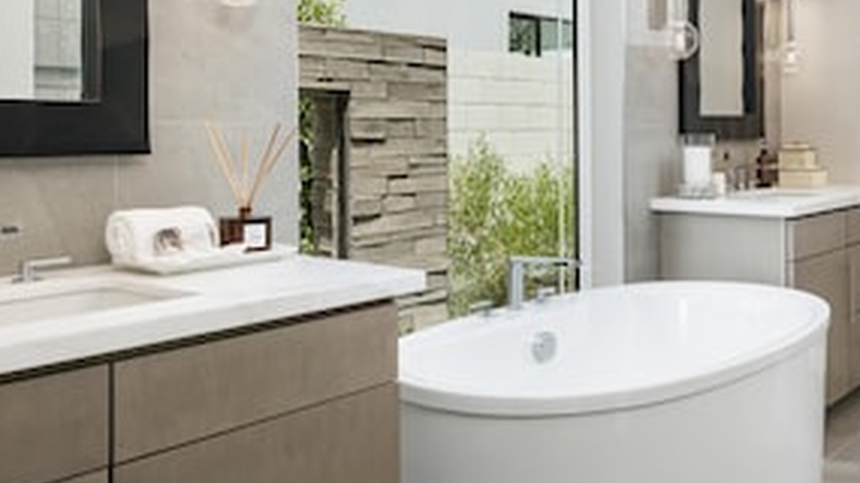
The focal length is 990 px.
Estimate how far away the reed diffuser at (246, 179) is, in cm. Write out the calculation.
Edges: (270, 127), (270, 249)
True size ≈ 26.7 cm
Size in pixels = 249 - 127 = 122 px
Distance from the camera = focal length · true size / size in pixels = 990 · 26.7 / 122 = 216.7 cm
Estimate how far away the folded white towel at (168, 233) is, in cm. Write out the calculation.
Edges: (104, 240), (218, 234)
True size ≈ 21.7 cm
Size in pixels = √((218 - 104)² + (240 - 234)²) = 114 px
Distance from the camera = focal length · true size / size in pixels = 990 · 21.7 / 114 = 188.4 cm
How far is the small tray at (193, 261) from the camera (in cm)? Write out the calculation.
Edges: (119, 270), (296, 249)
True size ≈ 33.8 cm
Size in pixels = √((296 - 119)² + (270 - 249)²) = 178 px
Distance from the camera = focal length · true size / size in pixels = 990 · 33.8 / 178 = 188.0 cm
